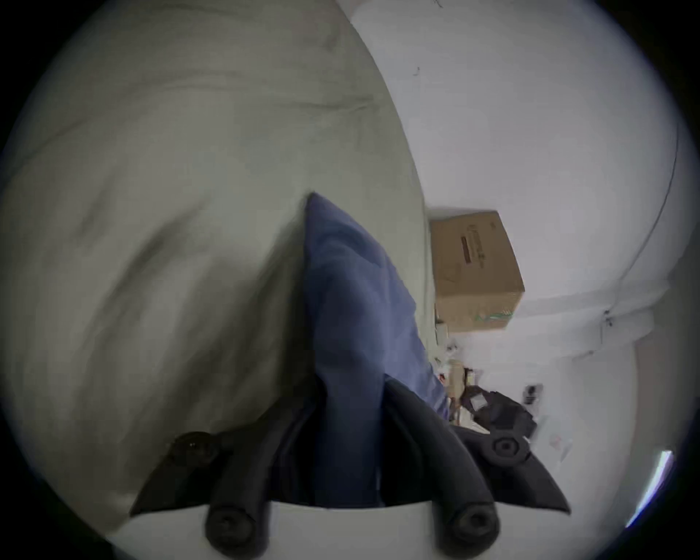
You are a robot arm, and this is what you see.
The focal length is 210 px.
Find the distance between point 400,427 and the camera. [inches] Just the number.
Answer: 2.5
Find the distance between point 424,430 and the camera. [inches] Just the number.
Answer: 2.2
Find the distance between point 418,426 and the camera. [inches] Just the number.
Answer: 2.4
